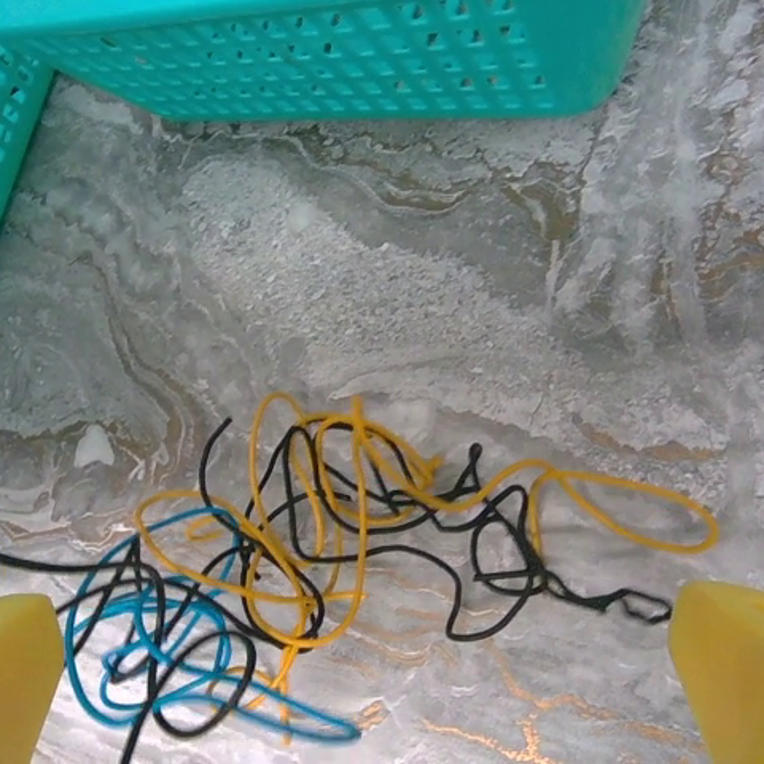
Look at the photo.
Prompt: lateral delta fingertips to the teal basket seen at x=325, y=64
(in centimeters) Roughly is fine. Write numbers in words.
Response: Left: one centimetre.

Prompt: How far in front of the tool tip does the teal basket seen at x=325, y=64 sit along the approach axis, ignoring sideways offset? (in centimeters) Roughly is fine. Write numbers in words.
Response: Fourteen centimetres.

